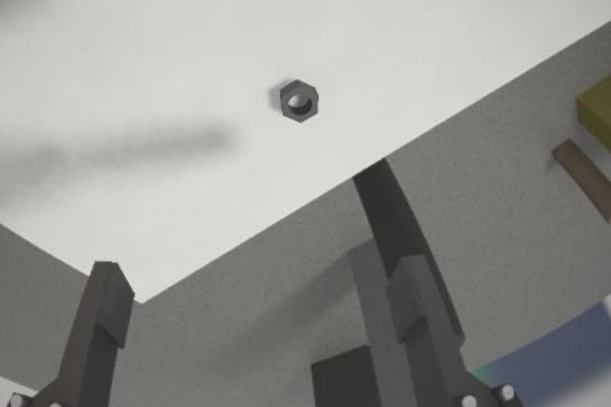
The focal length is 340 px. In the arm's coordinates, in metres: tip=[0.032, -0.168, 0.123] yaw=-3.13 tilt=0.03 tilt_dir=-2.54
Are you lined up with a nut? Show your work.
Nut: pixel (303, 110)
Where the gripper would land: (252, 130)
Offset right in the image ≈ 0.028 m
Offset up in the image ≈ 0.016 m
Image right, in the arm's axes = (cos(yaw), sin(yaw)) = (cos(-3.13), sin(-3.13)) = (-1.000, -0.012)
Image up, in the arm's axes = (-sin(yaw), cos(yaw)) = (0.012, -1.000)
Move = offset right · image right + offset up · image up = 0.028 · (-1.000, -0.012) + 0.016 · (0.012, -1.000) = (-0.028, -0.016) m
Goal = tip + move = (0.032, -0.168) + (-0.028, -0.016) = (0.004, -0.184) m
Length of the move = √((-0.028)² + (-0.016)²) = 0.032 m
Lined up (within 0.02 m)? 0.032 ≥ 0.02, so no
